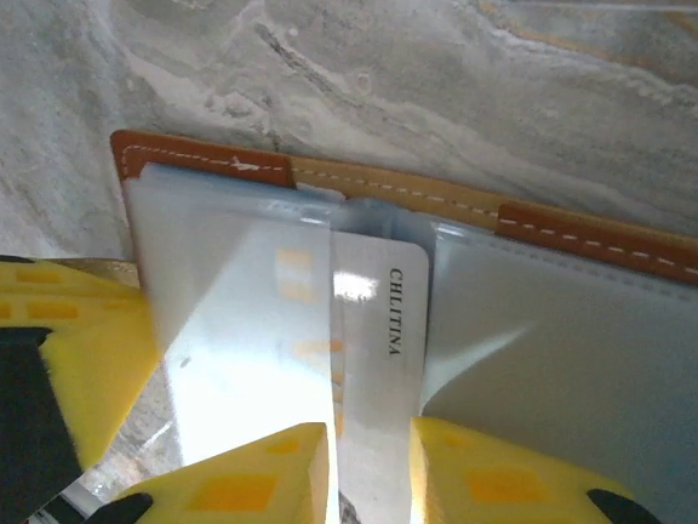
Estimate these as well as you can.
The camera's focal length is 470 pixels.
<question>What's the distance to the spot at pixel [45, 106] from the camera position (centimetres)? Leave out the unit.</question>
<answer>14.3</answer>
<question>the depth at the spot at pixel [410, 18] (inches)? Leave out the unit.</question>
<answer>3.0</answer>
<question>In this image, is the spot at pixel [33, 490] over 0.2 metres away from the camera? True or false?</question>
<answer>False.</answer>
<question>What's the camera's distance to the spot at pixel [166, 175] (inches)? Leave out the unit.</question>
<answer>4.4</answer>
